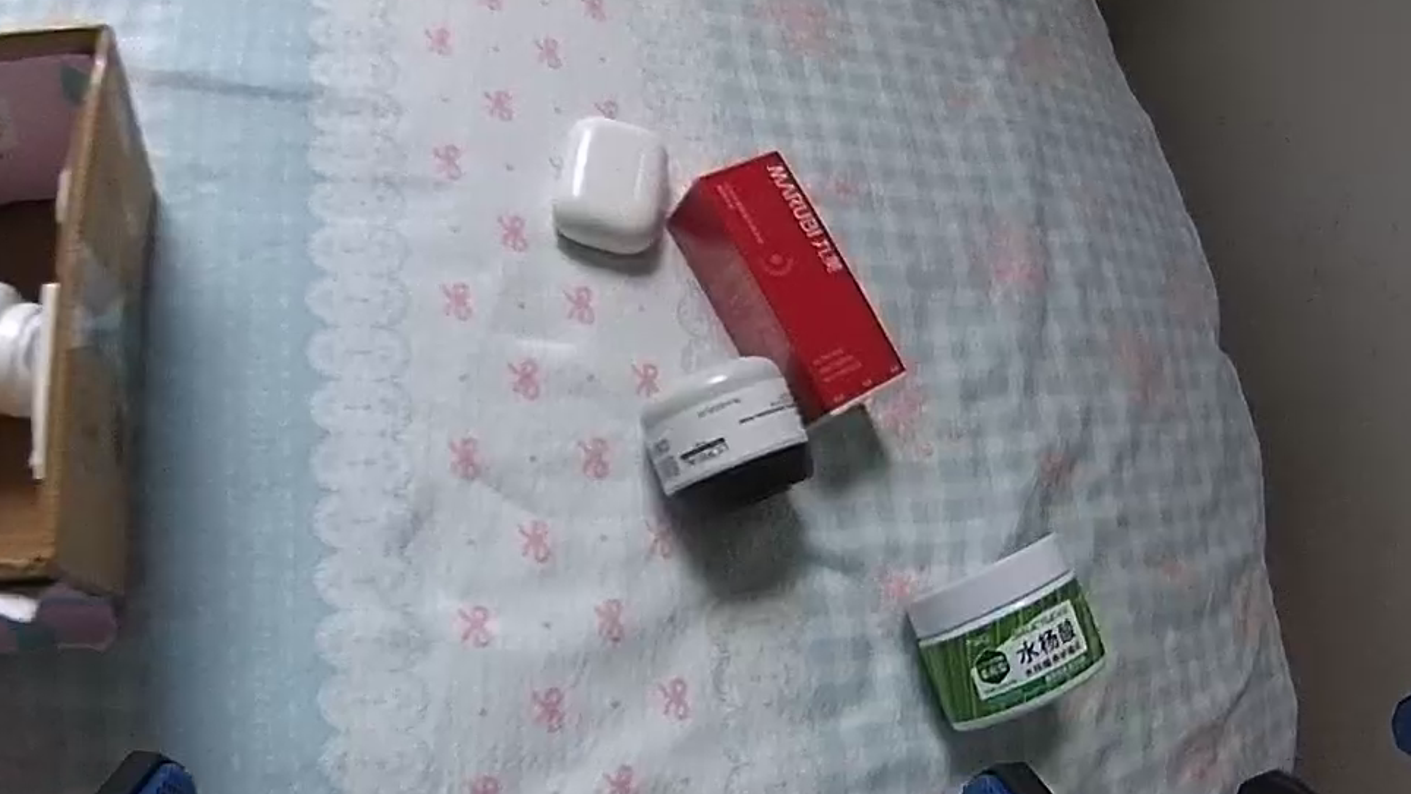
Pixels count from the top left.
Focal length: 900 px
[request] Compared to 100 mm, is the white case at (611,183) wider?
[reply] nope
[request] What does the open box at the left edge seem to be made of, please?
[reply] It looks like cardboard.
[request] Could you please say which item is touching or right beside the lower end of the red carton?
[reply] The white jar with a black base.
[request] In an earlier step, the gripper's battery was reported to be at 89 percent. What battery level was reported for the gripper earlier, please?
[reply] 89 percent.
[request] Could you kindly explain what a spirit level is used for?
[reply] It is used to check whether a surface is perfectly horizontal or vertical.
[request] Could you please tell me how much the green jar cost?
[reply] Sorry, the photo can't show that.
[request] Compare the depth of the cardboard box at (88,317) and the black-and-white jar at (728,446). Which is farther?
[reply] the black-and-white jar
